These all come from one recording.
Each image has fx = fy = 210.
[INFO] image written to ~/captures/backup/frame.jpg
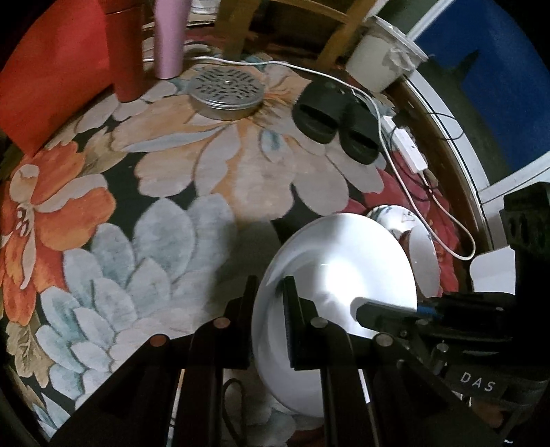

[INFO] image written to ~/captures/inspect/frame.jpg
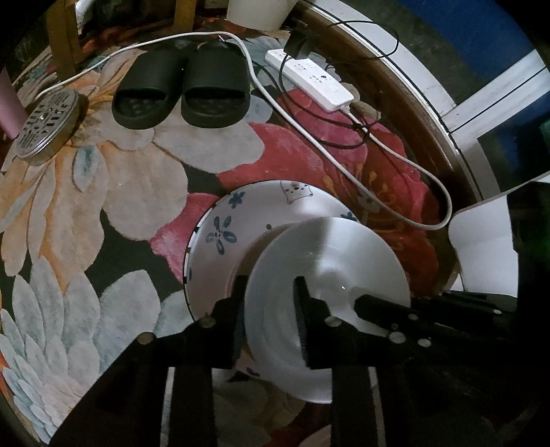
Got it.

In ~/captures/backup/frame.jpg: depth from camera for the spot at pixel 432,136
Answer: around 0.512 m
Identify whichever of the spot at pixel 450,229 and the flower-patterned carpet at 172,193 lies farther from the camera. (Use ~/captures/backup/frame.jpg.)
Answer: the spot at pixel 450,229
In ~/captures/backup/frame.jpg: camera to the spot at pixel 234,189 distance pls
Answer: around 0.288 m
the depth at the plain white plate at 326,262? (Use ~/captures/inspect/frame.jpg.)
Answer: around 0.151 m
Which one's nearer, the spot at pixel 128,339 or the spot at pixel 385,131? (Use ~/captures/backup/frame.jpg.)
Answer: the spot at pixel 128,339
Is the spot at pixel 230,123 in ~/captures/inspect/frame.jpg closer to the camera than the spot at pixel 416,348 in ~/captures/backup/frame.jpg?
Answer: no
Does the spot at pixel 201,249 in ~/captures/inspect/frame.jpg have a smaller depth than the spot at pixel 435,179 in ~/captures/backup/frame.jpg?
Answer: yes
